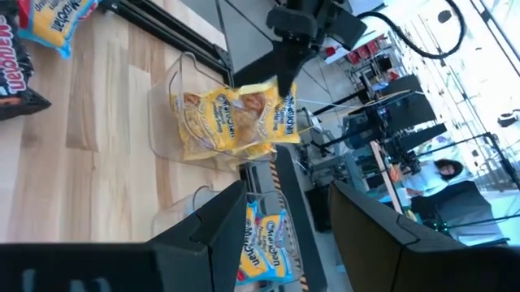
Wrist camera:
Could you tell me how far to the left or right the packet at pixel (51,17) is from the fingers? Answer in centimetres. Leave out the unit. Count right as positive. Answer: -29.5
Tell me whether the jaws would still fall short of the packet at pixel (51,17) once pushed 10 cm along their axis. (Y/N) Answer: Y
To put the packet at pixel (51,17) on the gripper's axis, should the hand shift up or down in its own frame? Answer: up
